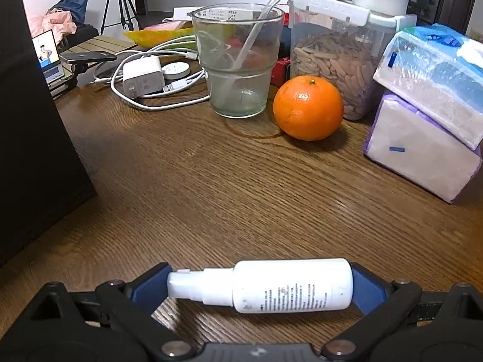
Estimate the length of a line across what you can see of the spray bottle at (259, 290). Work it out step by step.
Real size ≈ 2.7 cm
Opposite edges: (259, 260), (260, 314)
Size in pixels = √((260 − 259)² + (314 − 260)²) = 54 px
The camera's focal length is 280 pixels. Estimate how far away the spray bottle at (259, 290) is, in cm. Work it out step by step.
Depth = focal length × real size ÷ size in pixels = 280 × 2.7 ÷ 54 = 14.0 cm
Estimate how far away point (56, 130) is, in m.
0.154
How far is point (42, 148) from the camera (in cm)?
15.1
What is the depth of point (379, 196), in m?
0.218
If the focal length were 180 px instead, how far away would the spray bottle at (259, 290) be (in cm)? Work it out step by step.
Depth = focal length × real size ÷ size in pixels = 180 × 2.7 ÷ 54 = 9.0 cm
